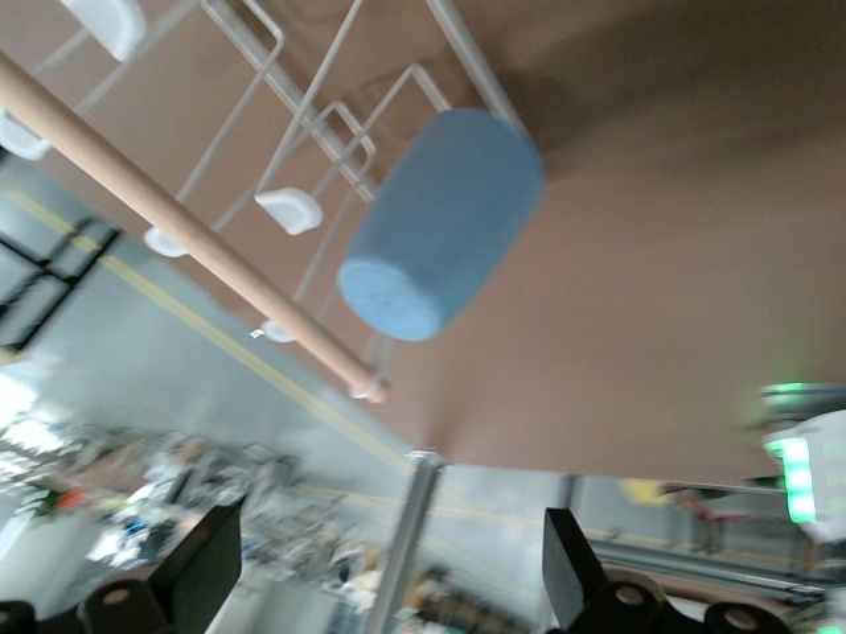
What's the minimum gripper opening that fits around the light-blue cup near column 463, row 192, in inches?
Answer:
2.6 in, roughly.
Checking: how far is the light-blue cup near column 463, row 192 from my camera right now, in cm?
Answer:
Somewhere near 22.4 cm.
